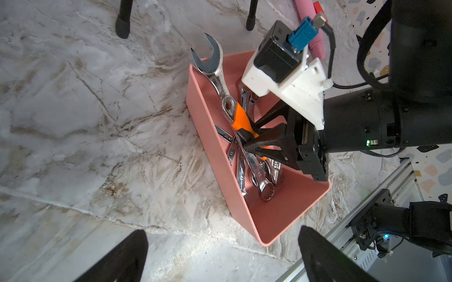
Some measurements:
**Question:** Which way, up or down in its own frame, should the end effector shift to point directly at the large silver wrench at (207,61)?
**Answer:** Move the gripper up.

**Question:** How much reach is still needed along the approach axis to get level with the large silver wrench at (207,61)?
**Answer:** Approximately 14.6 centimetres.

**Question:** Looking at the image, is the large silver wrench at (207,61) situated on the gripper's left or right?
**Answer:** Pretty sure it's left.

